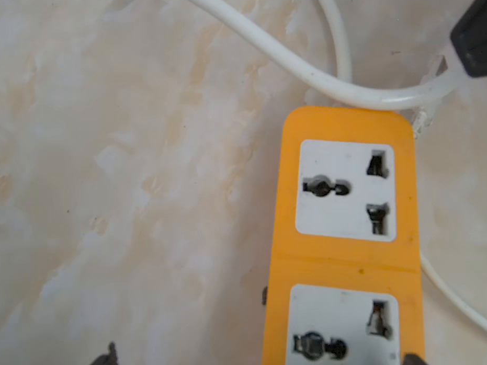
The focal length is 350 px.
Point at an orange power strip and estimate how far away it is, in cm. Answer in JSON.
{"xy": [343, 317], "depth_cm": 10.8}
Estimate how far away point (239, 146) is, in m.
0.168
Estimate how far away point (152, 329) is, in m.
0.143
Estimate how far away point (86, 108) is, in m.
0.185
